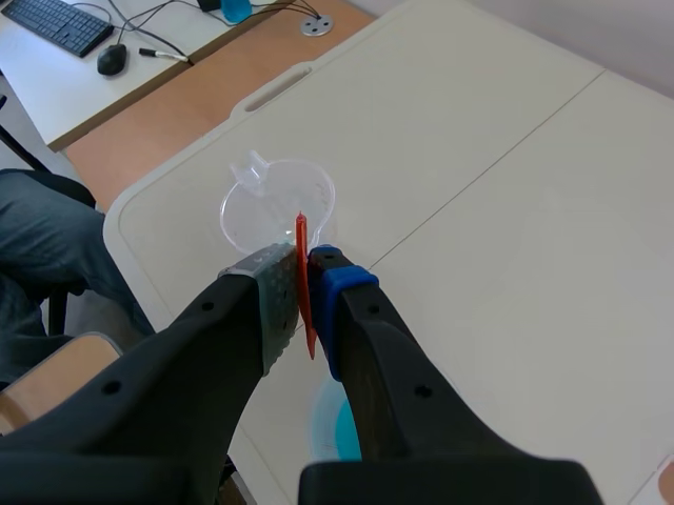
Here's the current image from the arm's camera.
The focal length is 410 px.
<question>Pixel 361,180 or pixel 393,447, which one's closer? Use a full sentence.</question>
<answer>Of pixel 393,447 and pixel 361,180, the one in front from the camera's view is pixel 393,447.</answer>
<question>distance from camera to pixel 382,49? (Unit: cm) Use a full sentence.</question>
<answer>The range from the camera to pixel 382,49 is 52.5 cm.</answer>
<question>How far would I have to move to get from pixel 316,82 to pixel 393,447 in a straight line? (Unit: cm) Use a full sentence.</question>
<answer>The distance of pixel 316,82 from pixel 393,447 is about 51.4 cm.</answer>
